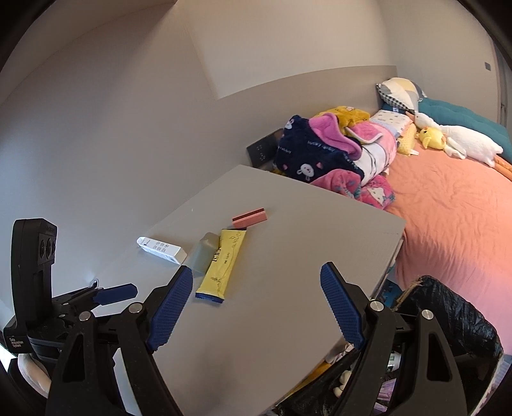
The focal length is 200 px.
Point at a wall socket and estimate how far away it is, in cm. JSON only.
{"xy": [262, 150], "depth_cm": 63.2}
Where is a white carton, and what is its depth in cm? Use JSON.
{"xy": [173, 253], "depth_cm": 34.2}
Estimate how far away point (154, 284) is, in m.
0.333
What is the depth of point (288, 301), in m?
0.247
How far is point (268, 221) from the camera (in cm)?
37.4
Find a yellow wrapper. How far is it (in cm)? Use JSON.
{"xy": [212, 289], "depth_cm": 27.0}
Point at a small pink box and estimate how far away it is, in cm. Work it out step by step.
Location: (258, 215)
Endpoints: (233, 224), (265, 213)
Apparent size = sqrt((265 - 233)^2 + (224 - 213)^2) = 34 px
Actual size ≈ 6.5 cm
Depth = focal length * actual size / apparent size = 200 * 6.5 / 34 = 38.2 cm
